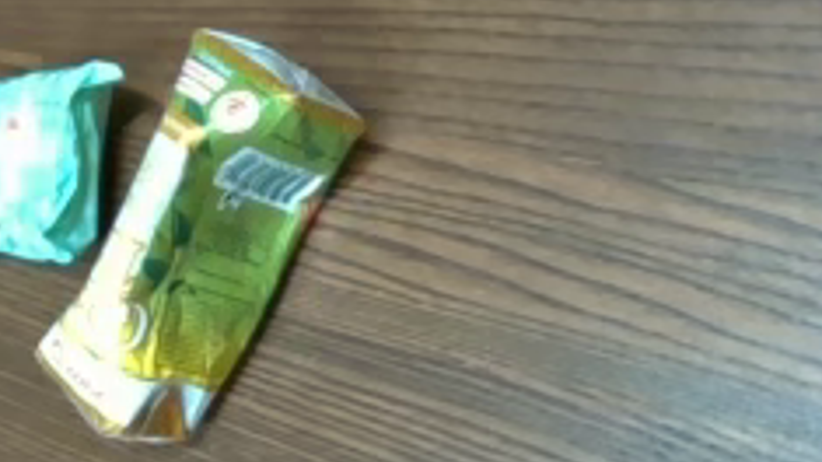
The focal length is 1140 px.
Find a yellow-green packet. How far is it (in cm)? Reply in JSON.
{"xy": [257, 134], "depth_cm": 35.6}
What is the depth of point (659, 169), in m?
0.353
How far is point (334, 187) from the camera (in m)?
0.402
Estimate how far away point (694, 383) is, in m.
0.339
